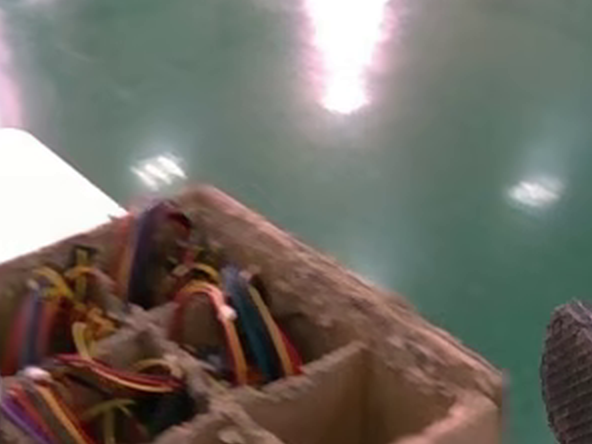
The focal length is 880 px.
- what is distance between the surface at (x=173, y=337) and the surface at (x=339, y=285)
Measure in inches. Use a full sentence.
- The segment joining the surface at (x=173, y=337) and the surface at (x=339, y=285) has a length of 4.0 in.
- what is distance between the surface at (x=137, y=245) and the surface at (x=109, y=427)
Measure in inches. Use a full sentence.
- The segment joining the surface at (x=137, y=245) and the surface at (x=109, y=427) has a length of 4.8 in.
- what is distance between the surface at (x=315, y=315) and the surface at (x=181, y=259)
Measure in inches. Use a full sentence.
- The segment joining the surface at (x=315, y=315) and the surface at (x=181, y=259) has a length of 3.9 in.
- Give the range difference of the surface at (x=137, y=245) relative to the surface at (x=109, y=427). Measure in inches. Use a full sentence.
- Taking the surface at (x=109, y=427) as the reference, the surface at (x=137, y=245) is farther away by 2.9 in.
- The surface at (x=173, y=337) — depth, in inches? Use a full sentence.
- The distance from the camera to the surface at (x=173, y=337) is 19.8 in.
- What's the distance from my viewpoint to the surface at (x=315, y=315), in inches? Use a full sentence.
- Looking through the camera, the surface at (x=315, y=315) is about 20.2 in away.
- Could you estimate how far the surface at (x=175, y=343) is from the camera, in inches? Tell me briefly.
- The depth of the surface at (x=175, y=343) is 19.9 in.
